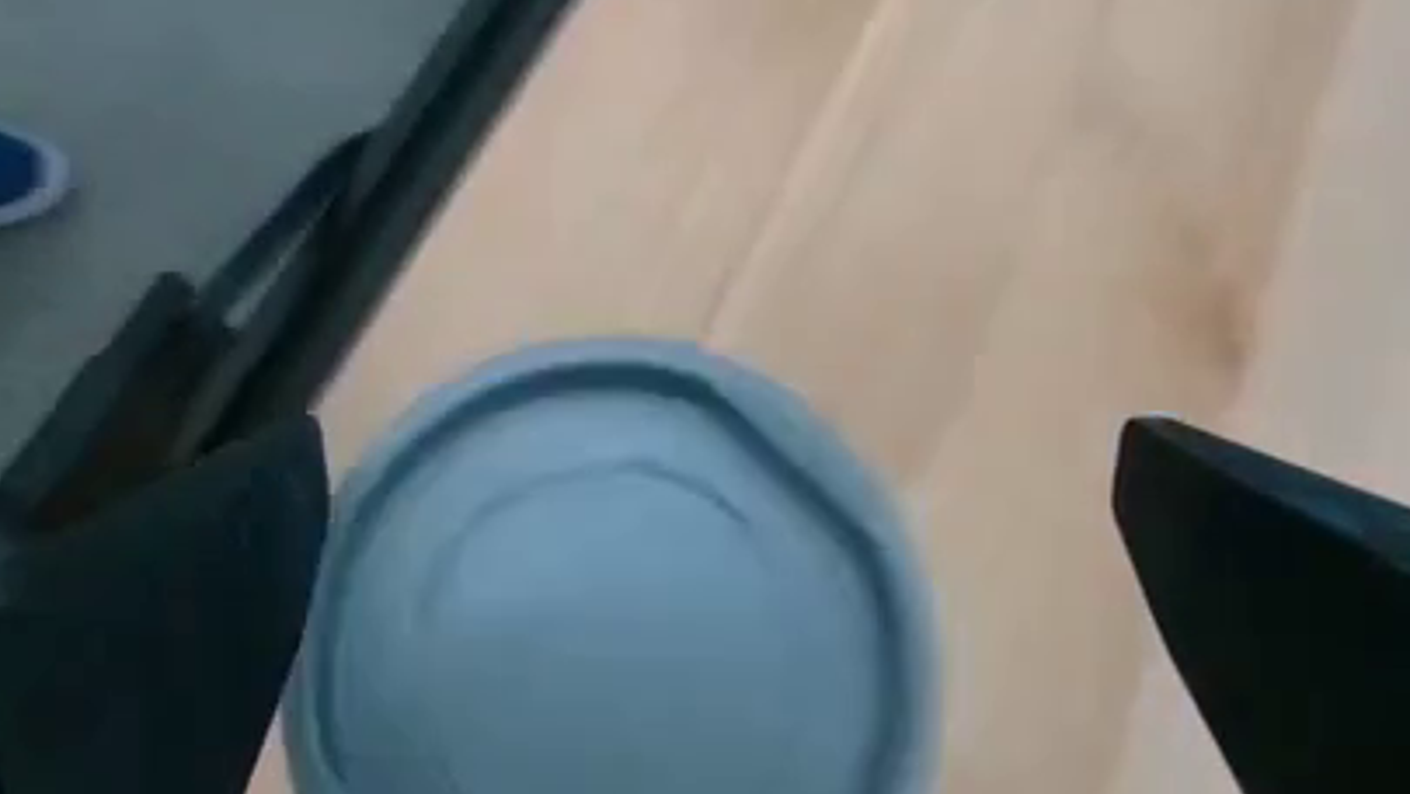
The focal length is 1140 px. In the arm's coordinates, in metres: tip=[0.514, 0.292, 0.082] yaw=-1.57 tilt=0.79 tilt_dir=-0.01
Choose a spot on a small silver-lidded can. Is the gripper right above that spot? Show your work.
Small silver-lidded can: at (611, 625)
Spot straight below the gripper: (738, 475)
Gap right in the picture: about -0.013 m
Gap up in the picture: about -0.014 m
Picture right, in the arm's axes = (cos(yaw), sin(yaw)) = (cos(-1.57), sin(-1.57)) = (0.001, -1.000)
Picture up, in the arm's axes = (-sin(yaw), cos(yaw)) = (1.000, 0.001)
Move = gap right * picture right + gap up * picture up = -0.013 * (0.001, -1.000) + (-0.014) * (1.000, 0.001) = (-0.014, 0.013) m
Goal = tip + move = (0.514, 0.292) + (-0.014, 0.013) = (0.500, 0.305) m
Distance to move = sqrt((-0.014)^2 + 0.013^2) = 0.019 m
Lined up (within 0.02 m)? 0.019 < 0.02, so yes
